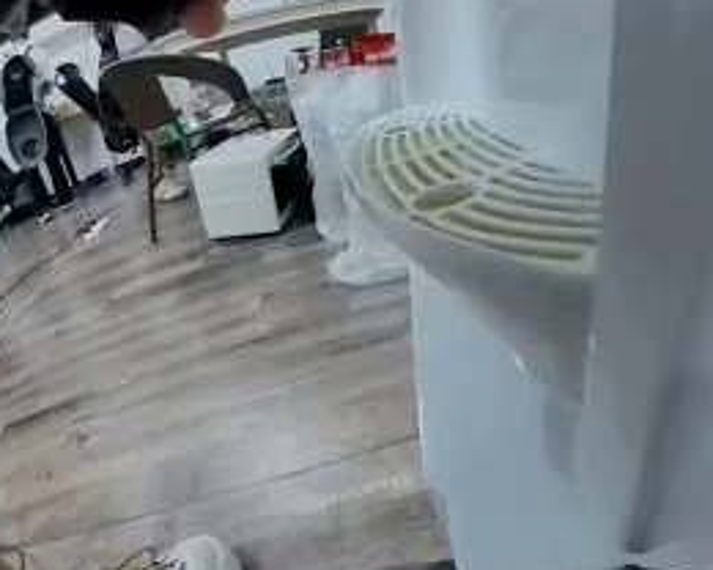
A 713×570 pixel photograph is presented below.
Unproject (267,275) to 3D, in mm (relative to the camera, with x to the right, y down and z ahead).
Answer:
(-234, -27, 1177)

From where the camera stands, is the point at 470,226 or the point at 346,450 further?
the point at 346,450

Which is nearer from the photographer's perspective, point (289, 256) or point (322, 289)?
point (322, 289)

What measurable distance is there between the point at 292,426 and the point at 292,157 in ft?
3.150

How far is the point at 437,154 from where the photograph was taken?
0.145 metres

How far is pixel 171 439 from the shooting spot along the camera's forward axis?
72.6 centimetres

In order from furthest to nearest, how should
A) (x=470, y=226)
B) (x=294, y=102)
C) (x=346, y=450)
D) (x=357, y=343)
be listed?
1. (x=294, y=102)
2. (x=357, y=343)
3. (x=346, y=450)
4. (x=470, y=226)

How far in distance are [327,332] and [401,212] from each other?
76.0cm

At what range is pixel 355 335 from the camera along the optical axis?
832 mm

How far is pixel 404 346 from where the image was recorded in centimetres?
76.0

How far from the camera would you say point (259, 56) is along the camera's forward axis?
3570 mm

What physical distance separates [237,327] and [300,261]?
0.951ft

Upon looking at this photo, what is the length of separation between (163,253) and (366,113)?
103.1 cm

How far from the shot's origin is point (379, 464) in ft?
1.806

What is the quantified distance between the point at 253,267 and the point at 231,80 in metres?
0.667

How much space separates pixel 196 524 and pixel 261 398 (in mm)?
240

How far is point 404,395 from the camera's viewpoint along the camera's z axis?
650 mm

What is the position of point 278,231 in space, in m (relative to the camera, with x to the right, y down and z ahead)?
(-0.249, -0.169, 1.425)

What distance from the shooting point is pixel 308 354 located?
82.1 cm

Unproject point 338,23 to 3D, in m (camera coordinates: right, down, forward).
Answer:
(-0.177, -1.348, 2.162)

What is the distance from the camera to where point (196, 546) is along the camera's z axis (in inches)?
20.08

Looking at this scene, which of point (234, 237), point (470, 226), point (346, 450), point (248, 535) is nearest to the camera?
point (470, 226)

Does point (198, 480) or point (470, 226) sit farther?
point (198, 480)
